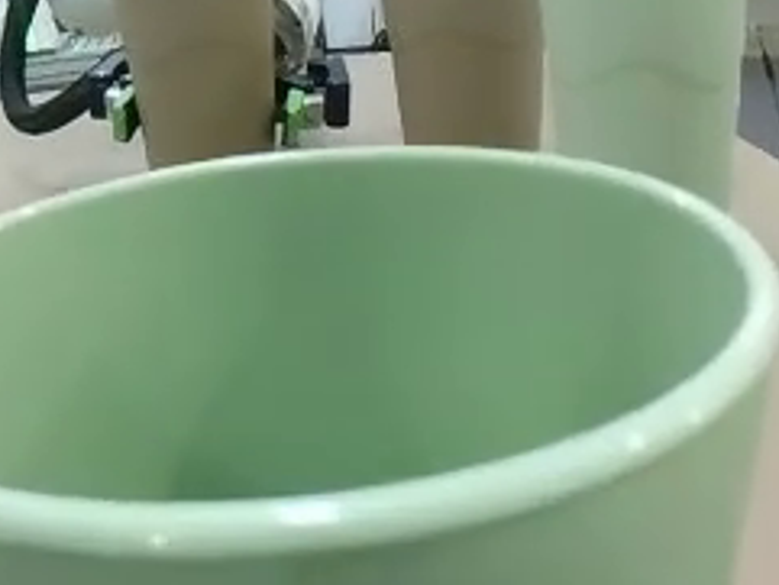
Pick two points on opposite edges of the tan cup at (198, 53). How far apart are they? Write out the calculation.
Physical size: about 7.6 cm
Opposite edges: (129, 64), (273, 42)
Apparent size = sqrt((273 - 129)^2 + (64 - 42)^2) = 146 px
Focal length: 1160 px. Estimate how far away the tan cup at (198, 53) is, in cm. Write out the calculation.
Depth = focal length * physical size / apparent size = 1160 * 7.6 / 146 = 60.4 cm
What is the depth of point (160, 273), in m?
0.12
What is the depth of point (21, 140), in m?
0.96
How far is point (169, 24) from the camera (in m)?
0.58
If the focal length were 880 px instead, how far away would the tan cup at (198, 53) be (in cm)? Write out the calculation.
Depth = focal length * physical size / apparent size = 880 * 7.6 / 146 = 45.8 cm
